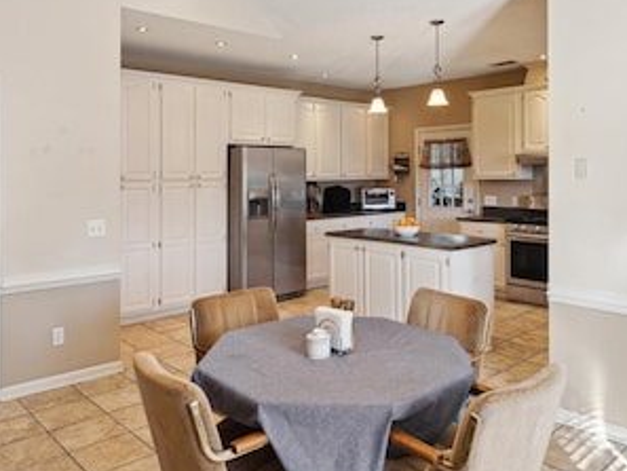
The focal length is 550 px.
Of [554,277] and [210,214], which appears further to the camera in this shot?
[210,214]

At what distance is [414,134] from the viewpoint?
7405 millimetres

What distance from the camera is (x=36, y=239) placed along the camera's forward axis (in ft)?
12.6

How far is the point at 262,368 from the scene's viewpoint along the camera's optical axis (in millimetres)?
2211

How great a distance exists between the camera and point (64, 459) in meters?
3.14

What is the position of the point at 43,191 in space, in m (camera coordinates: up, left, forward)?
(0.33, 1.85, 3.83)

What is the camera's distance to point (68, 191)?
3.93 m

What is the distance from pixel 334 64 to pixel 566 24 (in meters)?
3.34

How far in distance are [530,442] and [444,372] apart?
420 millimetres

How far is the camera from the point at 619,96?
9.57 feet

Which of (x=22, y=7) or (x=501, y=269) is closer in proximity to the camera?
(x=22, y=7)

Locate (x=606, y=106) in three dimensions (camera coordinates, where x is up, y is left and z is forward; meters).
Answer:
(0.74, -1.66, 2.97)

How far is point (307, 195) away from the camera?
7.00 metres

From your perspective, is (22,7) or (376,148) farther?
(376,148)

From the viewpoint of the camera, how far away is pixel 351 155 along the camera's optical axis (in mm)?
7338

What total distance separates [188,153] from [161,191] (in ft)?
1.55

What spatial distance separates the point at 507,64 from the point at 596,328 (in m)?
3.79

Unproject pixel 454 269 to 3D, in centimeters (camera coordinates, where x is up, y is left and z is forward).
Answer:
(-23, -108, 419)

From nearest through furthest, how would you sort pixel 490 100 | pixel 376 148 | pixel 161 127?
pixel 161 127
pixel 490 100
pixel 376 148

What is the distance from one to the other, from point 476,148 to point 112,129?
169 inches

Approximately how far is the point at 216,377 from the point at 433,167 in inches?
222

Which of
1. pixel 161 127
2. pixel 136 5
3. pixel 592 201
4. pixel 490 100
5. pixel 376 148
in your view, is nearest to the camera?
pixel 592 201

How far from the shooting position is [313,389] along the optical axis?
2.02 m
